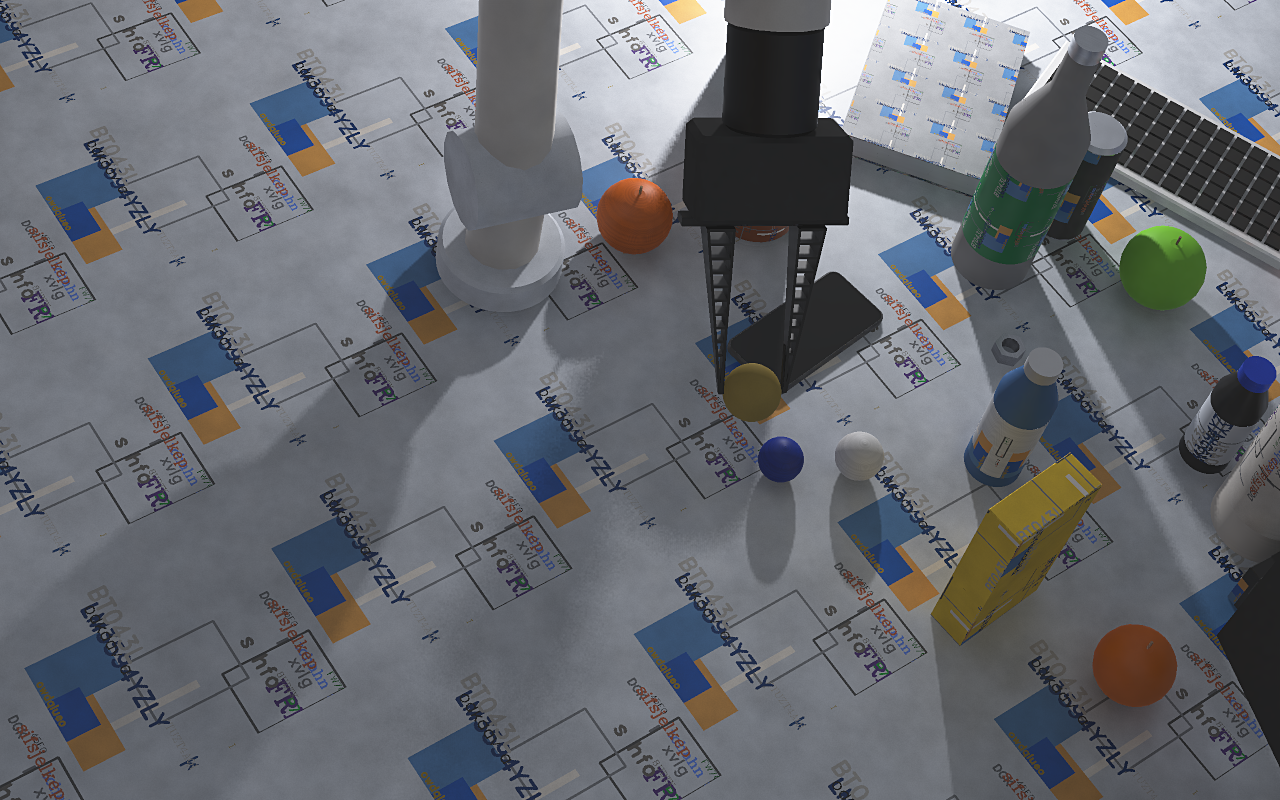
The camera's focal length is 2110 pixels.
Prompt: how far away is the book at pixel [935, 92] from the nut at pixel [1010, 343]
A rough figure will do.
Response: 0.3 m

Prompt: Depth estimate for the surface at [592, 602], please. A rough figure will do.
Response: 1.7 m

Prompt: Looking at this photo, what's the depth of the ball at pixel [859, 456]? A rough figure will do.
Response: 1.8 m

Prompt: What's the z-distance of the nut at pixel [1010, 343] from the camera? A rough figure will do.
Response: 1.9 m

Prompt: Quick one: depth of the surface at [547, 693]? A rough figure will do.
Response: 1.7 m

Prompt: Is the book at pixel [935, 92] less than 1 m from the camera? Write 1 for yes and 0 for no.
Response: 0

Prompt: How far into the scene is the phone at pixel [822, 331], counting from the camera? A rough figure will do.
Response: 1.9 m

